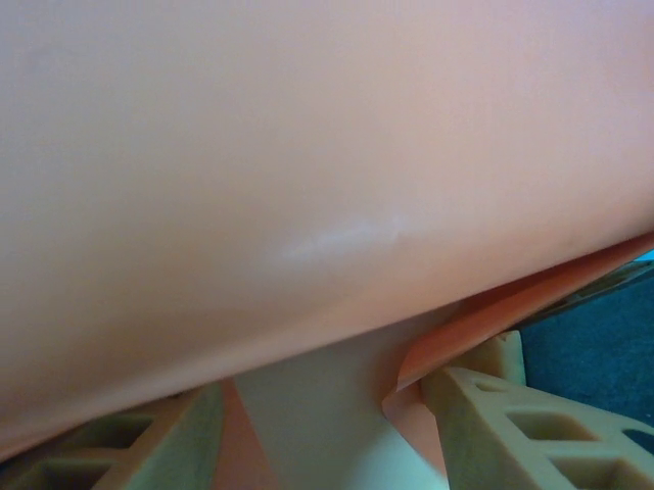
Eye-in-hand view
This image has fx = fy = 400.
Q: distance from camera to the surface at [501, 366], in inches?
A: 3.4in
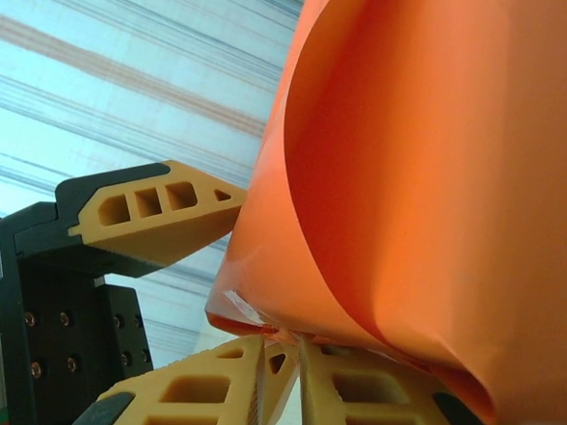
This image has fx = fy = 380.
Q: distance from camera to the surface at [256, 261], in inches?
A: 3.3in
